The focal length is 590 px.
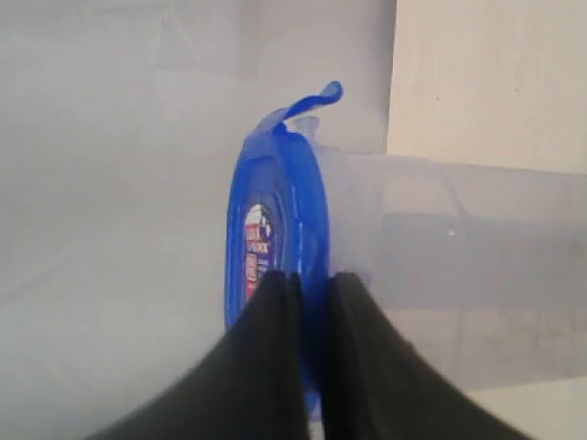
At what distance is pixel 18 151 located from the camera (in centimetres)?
42.1

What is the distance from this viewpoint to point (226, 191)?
0.460 metres

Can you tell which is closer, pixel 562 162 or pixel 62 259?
pixel 562 162

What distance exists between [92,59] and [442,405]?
412 millimetres

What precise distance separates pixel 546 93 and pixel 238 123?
0.233 meters

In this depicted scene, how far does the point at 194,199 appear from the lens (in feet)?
1.493

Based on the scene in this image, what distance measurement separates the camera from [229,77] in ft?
1.484

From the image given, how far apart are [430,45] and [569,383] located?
9.71 inches

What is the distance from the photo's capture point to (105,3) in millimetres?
424

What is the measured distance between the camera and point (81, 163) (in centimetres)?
43.2

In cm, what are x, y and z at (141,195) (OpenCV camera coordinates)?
(-11.2, -1.8, 44.5)

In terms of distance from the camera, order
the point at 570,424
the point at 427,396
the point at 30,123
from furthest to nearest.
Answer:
the point at 30,123
the point at 570,424
the point at 427,396

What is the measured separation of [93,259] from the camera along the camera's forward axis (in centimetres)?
44.1

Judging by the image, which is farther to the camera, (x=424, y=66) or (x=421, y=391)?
(x=424, y=66)

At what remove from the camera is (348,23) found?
472mm

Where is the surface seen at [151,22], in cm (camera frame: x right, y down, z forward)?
(-10.4, -14.5, 43.3)

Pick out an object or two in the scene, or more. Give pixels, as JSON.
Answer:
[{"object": "blue lid", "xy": [280, 215]}, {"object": "clear container", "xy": [515, 274]}]

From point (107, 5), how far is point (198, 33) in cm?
6.5
